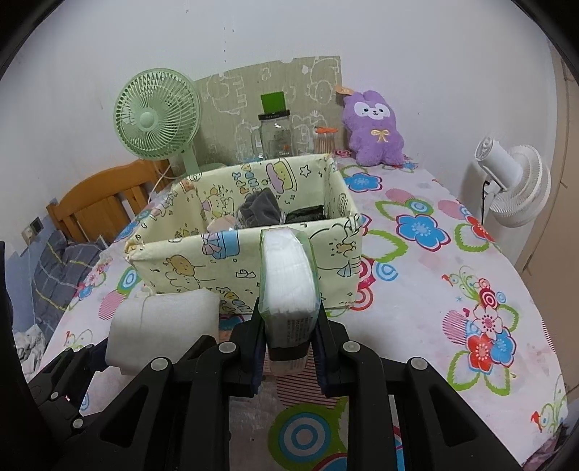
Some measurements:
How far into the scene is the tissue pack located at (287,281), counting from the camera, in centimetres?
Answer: 8.8 cm
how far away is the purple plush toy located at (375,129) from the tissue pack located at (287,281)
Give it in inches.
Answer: 19.1 in
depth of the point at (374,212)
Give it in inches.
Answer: 12.4 in
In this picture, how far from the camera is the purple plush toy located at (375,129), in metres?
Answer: 0.427 m
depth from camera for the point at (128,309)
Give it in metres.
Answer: 0.135 m
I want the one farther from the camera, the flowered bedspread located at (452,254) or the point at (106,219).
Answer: The point at (106,219)
